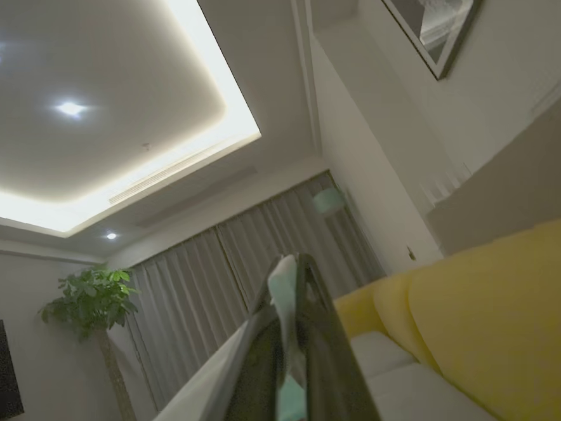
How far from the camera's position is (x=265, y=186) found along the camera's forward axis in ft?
12.08

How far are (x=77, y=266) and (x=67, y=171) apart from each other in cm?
124.5

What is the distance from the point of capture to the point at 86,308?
2791 mm

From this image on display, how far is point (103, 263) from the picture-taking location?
12.323ft

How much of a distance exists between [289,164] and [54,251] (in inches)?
102.51

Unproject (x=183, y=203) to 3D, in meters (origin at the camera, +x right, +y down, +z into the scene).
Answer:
(-1.083, -0.071, 3.548)

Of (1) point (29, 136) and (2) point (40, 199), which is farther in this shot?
(2) point (40, 199)

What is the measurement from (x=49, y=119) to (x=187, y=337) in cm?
245.5

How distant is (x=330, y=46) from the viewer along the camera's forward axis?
189.4 centimetres

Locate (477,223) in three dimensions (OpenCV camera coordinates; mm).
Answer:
(708, 45, 1098)

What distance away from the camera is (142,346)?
3.48 meters

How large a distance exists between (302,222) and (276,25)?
6.726ft

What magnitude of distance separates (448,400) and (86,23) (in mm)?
2294

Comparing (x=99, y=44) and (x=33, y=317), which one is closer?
(x=99, y=44)

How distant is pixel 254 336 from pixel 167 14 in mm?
2198

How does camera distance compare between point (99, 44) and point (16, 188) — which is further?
point (16, 188)

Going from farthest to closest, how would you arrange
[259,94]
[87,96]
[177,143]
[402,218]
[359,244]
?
[359,244] → [177,143] → [259,94] → [87,96] → [402,218]

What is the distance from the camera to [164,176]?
9.939ft

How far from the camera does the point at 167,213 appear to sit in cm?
362.6

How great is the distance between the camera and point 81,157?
257.6cm

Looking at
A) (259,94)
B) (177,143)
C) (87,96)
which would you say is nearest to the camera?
(87,96)

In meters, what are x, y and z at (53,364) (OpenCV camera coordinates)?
(-1.860, 1.255, 2.467)

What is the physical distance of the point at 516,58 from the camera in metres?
0.98
